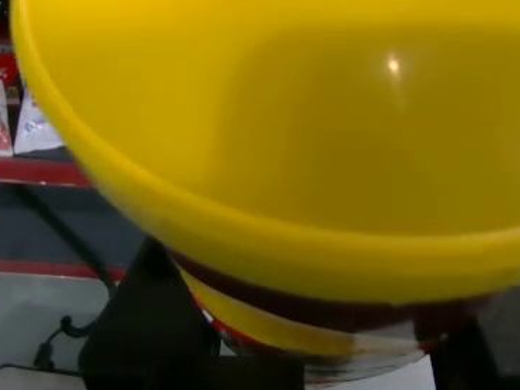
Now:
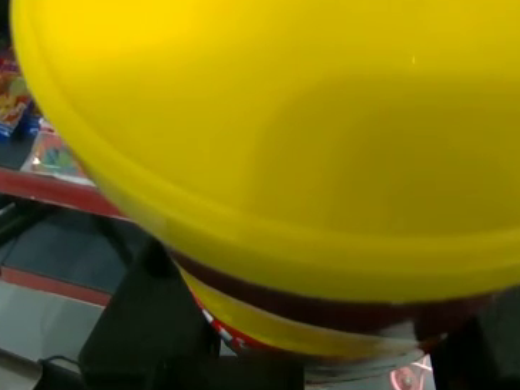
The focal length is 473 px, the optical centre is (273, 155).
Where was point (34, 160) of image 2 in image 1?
out of view
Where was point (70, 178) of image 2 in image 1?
out of view
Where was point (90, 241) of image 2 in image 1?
[15, 214]
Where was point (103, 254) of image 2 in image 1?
[31, 225]
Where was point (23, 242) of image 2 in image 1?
out of view
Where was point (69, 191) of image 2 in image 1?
out of view
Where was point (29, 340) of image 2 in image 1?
out of view
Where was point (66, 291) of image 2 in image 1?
out of view
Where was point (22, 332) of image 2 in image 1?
out of view
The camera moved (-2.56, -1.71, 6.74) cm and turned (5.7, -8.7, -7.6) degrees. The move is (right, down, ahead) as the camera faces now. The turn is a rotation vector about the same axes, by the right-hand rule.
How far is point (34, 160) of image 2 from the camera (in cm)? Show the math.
Same point in image 1: out of view, so can't triangulate
Estimated depth: about 73.4 cm
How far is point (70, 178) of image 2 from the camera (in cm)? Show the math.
Same point in image 1: out of view, so can't triangulate
Estimated depth: about 71.7 cm
